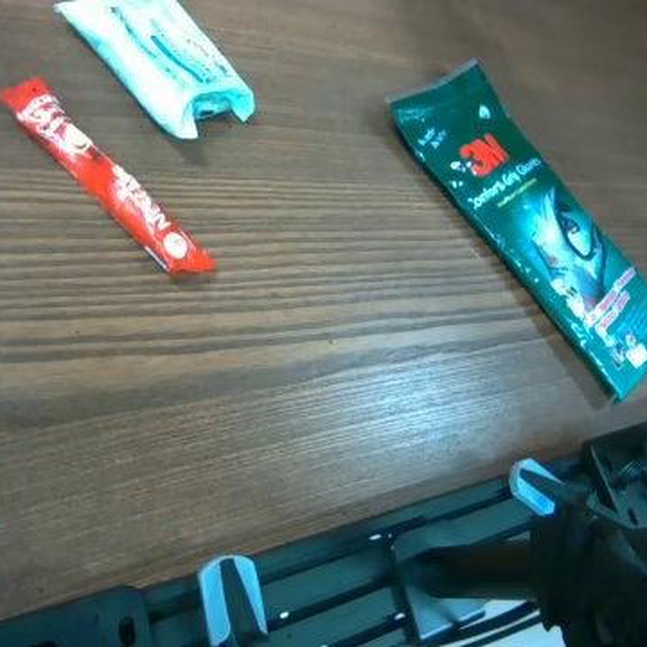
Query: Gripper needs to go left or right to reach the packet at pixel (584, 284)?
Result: right
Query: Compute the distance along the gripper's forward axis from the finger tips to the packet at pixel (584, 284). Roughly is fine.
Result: ~0.36 meters
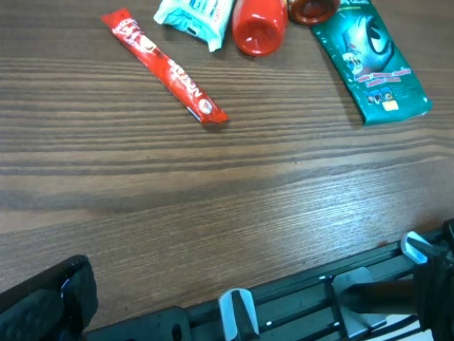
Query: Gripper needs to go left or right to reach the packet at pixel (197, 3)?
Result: left
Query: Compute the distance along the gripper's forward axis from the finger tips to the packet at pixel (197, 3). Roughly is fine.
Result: ~0.32 meters
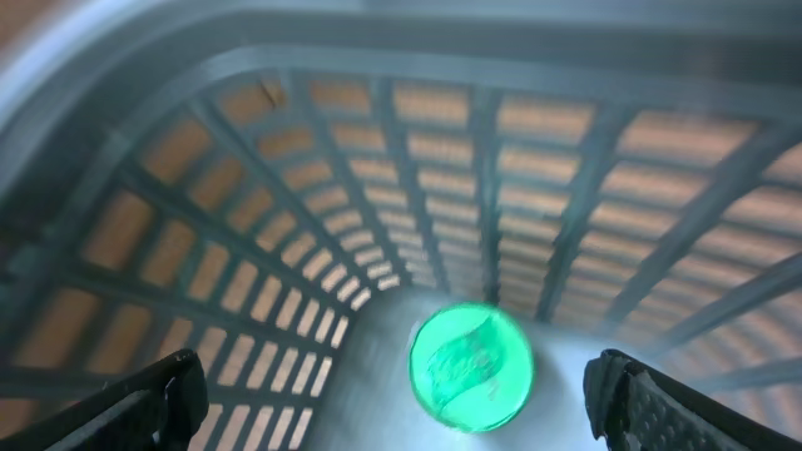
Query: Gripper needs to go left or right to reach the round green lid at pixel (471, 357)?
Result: right
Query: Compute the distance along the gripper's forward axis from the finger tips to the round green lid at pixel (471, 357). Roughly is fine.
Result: ~0.09 meters
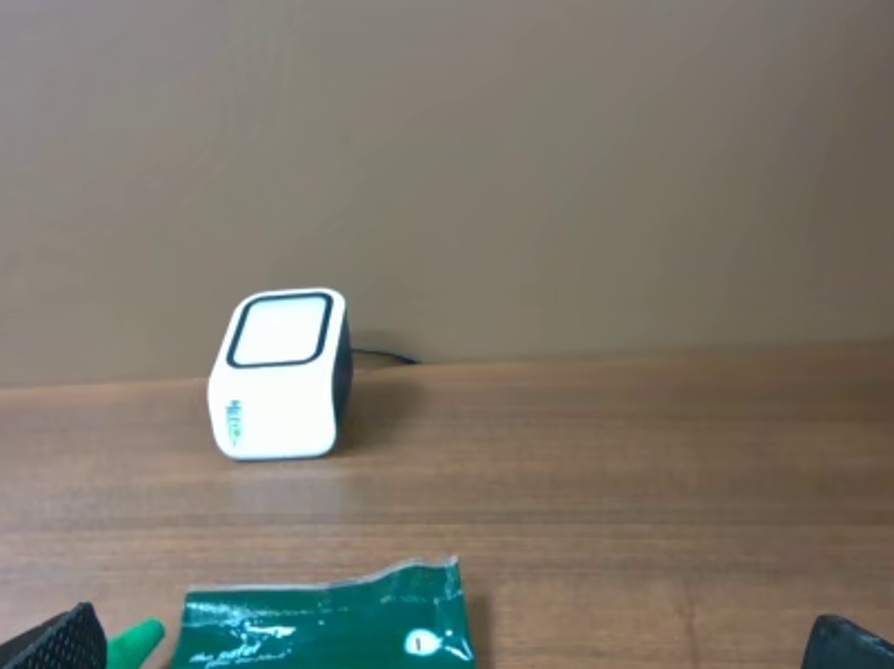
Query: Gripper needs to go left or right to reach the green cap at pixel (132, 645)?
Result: left
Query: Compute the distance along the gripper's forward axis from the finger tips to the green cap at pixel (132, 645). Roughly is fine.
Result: ~0.18 meters
